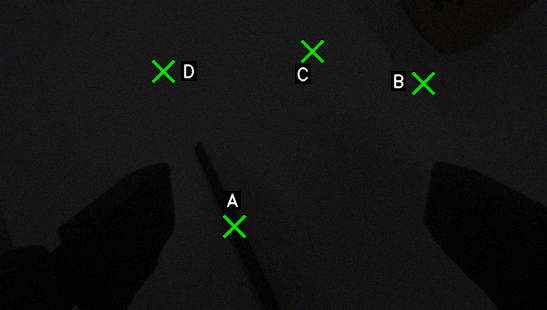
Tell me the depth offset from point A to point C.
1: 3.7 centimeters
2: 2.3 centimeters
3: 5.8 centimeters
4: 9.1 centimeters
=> 1: 3.7 centimeters
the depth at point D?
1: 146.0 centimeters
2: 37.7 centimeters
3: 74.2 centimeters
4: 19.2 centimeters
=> 4: 19.2 centimeters
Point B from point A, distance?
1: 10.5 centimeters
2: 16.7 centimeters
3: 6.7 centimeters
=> 2: 16.7 centimeters
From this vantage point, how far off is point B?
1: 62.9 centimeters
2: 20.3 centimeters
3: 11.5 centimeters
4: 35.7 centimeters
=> 2: 20.3 centimeters
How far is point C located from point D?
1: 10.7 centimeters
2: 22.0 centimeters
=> 1: 10.7 centimeters
